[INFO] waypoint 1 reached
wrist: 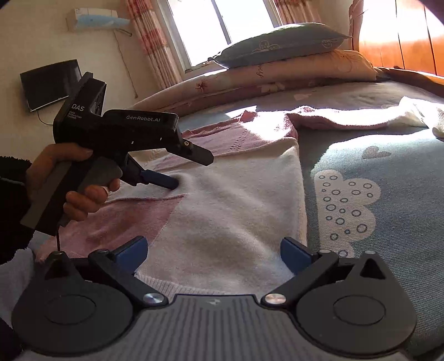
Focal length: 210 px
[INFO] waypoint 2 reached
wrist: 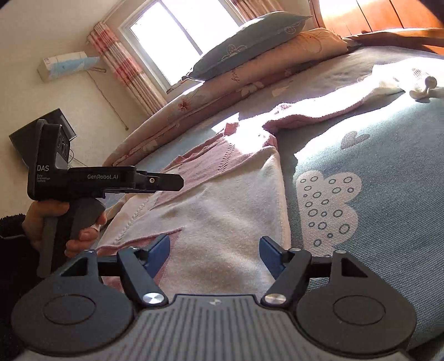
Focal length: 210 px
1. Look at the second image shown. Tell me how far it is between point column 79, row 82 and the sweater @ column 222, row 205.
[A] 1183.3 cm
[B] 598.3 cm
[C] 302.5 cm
[C]
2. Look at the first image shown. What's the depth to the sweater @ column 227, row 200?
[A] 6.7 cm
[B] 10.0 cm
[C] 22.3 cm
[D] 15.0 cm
[C]
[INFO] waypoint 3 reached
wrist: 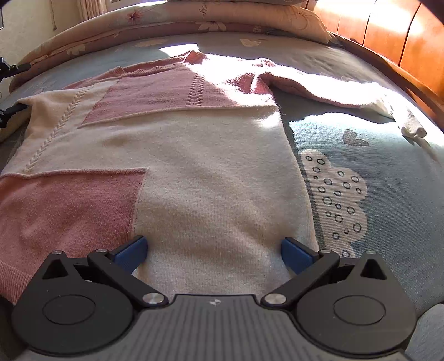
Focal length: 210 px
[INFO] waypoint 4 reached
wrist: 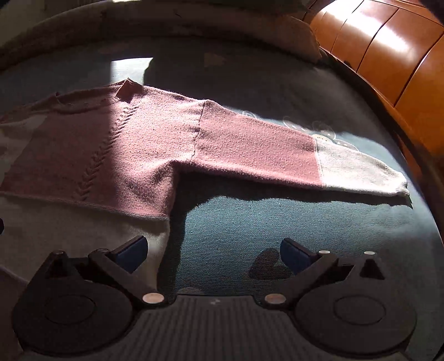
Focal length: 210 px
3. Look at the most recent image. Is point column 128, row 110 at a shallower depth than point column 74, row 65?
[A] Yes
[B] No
[A]
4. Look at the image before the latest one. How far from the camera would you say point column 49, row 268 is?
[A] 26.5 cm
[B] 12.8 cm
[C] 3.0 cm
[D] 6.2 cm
[D]
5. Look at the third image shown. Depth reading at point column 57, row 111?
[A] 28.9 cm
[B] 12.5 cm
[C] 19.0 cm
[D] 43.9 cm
[A]
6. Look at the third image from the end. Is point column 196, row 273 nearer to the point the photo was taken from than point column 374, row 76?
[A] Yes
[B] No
[A]
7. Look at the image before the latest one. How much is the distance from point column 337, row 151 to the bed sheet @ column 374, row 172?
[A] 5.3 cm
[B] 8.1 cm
[A]
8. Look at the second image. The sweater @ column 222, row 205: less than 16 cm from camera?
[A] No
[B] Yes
[A]
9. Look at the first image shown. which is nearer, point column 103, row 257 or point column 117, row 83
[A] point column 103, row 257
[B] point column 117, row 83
[A]
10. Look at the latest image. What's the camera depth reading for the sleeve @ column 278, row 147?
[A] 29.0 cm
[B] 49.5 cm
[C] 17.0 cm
[A]
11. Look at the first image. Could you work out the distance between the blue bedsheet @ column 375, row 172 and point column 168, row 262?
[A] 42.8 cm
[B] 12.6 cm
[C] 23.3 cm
[C]
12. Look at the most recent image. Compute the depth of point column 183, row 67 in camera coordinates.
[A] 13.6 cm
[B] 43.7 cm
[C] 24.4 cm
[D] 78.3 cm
[B]
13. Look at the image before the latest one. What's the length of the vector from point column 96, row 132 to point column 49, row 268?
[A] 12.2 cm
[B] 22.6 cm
[B]
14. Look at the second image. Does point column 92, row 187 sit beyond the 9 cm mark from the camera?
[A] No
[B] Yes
[B]
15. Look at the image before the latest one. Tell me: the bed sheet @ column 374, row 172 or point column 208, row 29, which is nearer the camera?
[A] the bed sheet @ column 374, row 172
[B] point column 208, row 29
[A]
